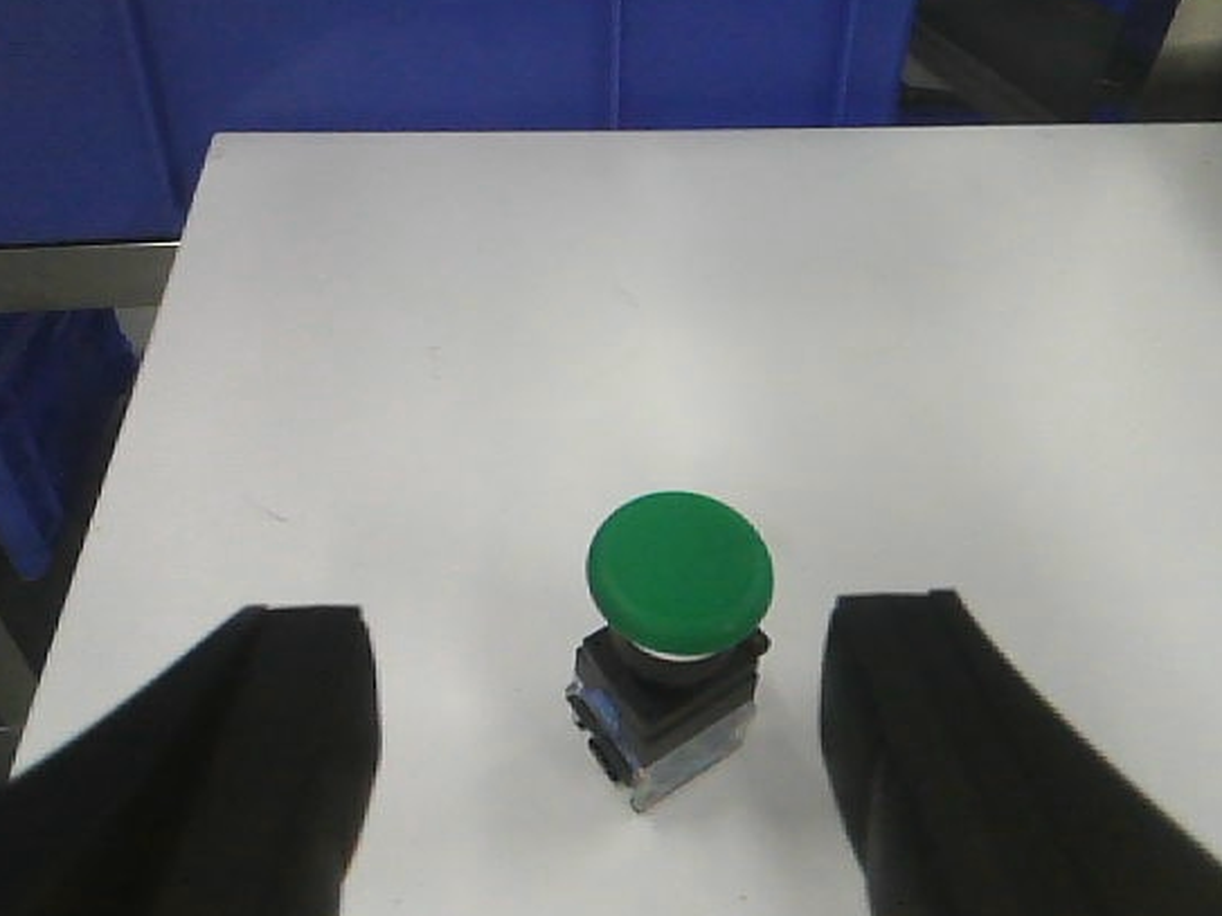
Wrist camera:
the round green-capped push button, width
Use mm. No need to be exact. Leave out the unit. 36
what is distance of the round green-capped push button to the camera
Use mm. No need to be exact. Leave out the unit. 218
